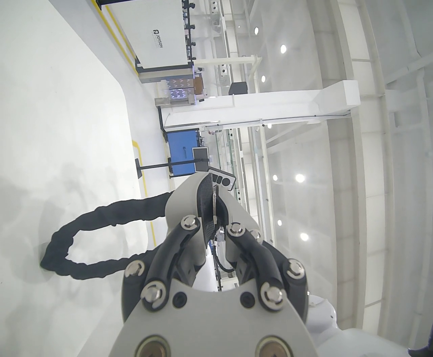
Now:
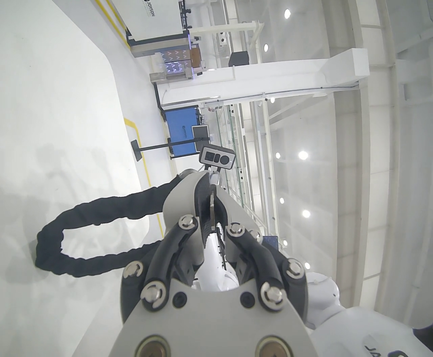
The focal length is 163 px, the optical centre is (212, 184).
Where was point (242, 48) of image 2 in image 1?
[241, 78]
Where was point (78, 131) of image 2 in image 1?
[92, 147]
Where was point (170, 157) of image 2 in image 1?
[169, 176]
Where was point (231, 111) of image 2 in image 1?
[230, 134]
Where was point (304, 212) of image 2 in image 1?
[303, 235]
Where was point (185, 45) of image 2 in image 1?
[189, 74]
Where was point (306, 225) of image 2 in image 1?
[305, 248]
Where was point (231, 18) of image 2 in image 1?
[232, 51]
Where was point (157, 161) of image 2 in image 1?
[156, 180]
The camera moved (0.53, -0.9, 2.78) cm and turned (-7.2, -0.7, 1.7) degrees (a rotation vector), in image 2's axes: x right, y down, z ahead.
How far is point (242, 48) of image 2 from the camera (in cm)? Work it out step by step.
Same point in image 1: (241, 78)
Lens distortion: too large to triangulate
Estimated depth ≈ 459.3 cm
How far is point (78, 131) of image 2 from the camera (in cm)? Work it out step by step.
Same point in image 1: (92, 147)
Lens distortion: too large to triangulate
Estimated depth ≈ 31.9 cm
